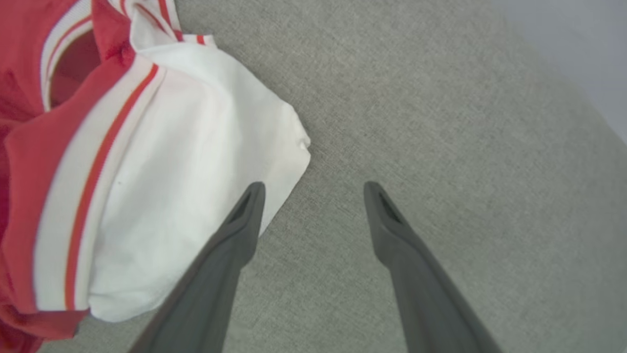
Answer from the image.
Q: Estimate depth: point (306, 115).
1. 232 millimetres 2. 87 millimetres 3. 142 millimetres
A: 3.
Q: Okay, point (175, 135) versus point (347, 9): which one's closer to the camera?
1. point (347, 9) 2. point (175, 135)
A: 2.
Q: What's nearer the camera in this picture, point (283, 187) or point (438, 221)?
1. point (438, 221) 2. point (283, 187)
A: 2.
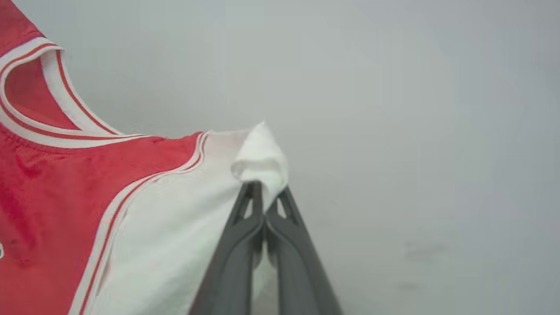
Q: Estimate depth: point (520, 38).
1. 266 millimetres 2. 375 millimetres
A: 2.
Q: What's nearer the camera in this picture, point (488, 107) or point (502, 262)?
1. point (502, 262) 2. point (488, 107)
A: 2.
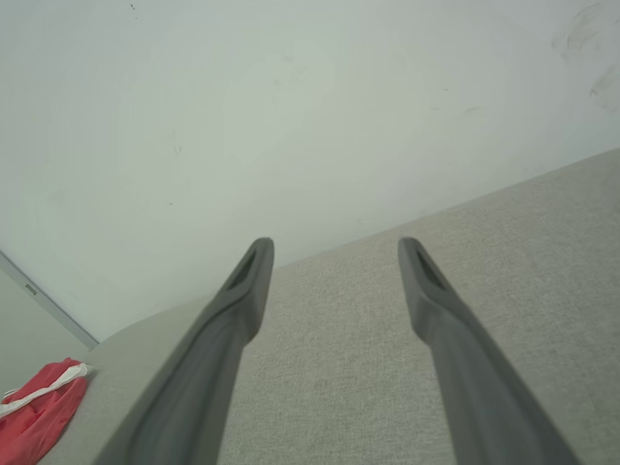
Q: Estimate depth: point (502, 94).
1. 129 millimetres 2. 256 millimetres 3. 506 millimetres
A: 3.
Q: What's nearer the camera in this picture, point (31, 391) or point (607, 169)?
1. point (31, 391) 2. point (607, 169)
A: 2.
